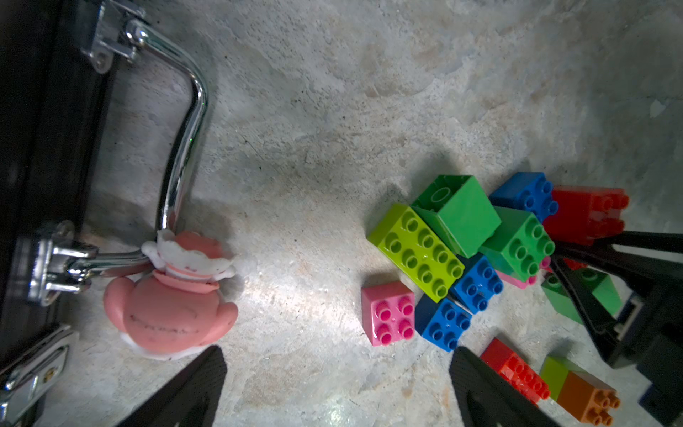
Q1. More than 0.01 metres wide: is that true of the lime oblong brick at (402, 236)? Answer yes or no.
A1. Yes

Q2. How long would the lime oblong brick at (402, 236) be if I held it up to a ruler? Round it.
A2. 0.06 metres

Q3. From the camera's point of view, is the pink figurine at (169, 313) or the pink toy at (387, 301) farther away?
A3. The pink toy

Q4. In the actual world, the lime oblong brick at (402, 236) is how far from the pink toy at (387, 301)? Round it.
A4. 0.04 metres

